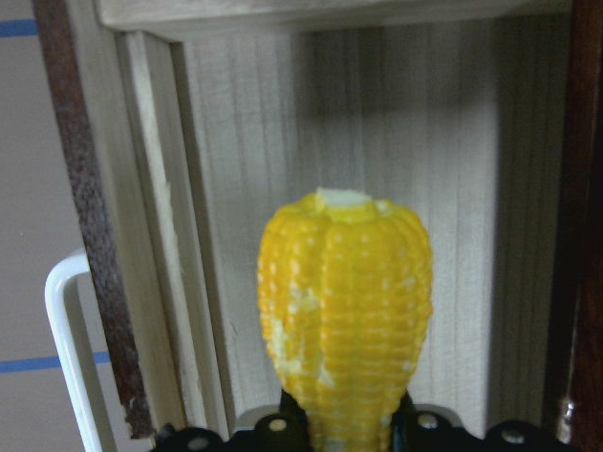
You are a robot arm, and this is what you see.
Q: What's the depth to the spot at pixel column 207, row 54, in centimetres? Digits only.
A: 17.5
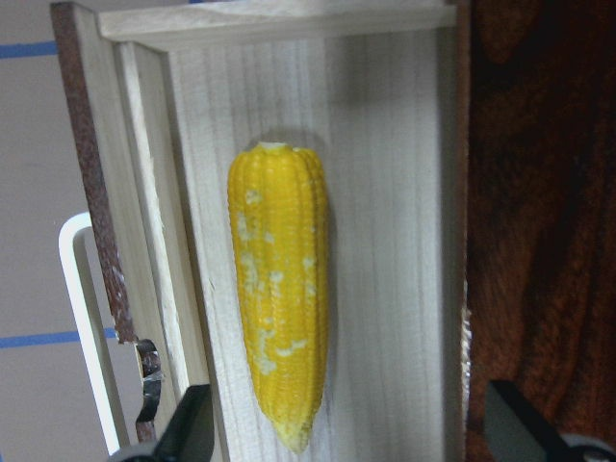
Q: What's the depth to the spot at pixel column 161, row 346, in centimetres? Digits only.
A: 21.5
